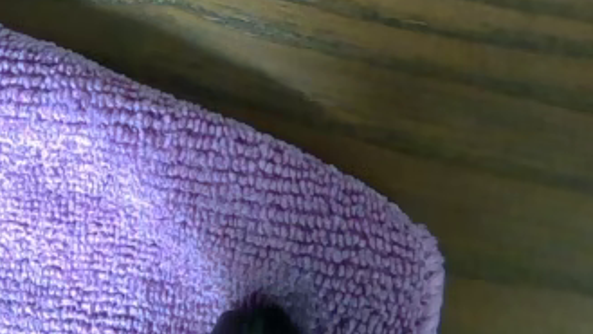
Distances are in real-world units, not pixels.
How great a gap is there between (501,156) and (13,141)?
77 mm

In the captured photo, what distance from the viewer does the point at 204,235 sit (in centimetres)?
9.2

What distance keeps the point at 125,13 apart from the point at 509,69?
0.198 feet

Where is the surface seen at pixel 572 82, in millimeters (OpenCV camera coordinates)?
(41, -13, 90)

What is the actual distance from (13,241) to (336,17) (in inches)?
2.57

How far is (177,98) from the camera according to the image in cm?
9.3

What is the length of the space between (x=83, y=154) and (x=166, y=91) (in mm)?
17

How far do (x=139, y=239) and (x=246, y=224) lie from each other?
0.060 ft

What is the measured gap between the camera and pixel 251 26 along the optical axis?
0.298 ft

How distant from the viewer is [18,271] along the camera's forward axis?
9.7cm

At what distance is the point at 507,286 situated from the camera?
0.096 meters

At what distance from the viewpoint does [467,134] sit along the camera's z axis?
3.62 inches

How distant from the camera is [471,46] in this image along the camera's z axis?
9.0cm

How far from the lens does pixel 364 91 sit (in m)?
0.092

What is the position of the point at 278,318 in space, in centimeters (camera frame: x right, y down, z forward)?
(-0.3, 2.2, 8.8)

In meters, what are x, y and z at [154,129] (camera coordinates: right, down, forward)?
(-0.022, -0.006, 0.089)

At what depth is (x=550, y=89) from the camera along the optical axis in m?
0.090
